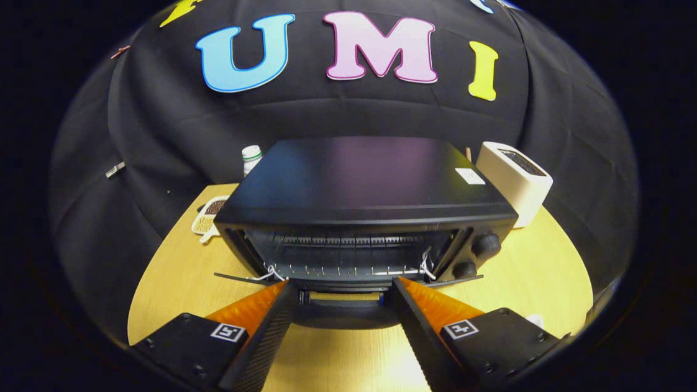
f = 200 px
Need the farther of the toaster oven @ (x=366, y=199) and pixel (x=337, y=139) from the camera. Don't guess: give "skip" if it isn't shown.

pixel (x=337, y=139)

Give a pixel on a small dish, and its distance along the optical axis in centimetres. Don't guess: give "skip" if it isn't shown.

(x=209, y=214), 44 cm

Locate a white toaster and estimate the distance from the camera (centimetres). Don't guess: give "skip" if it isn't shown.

(x=518, y=180), 33 cm

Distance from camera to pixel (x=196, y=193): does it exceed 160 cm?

no

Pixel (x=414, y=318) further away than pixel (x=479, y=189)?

no

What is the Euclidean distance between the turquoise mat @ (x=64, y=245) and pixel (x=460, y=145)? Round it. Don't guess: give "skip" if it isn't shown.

skip

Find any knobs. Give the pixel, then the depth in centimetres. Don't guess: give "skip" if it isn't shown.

(x=485, y=243), 19 cm

